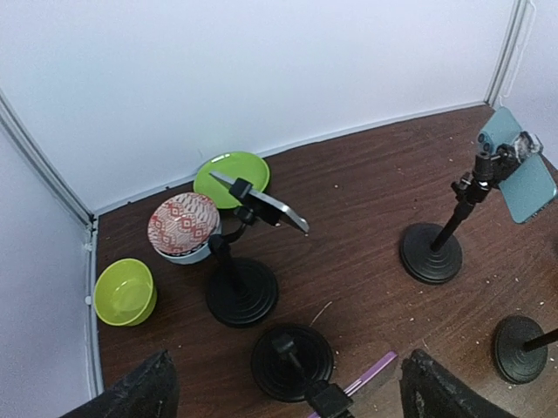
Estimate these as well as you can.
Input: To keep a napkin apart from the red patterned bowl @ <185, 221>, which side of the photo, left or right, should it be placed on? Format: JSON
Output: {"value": "right"}
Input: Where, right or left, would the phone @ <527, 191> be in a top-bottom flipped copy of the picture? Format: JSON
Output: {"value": "right"}
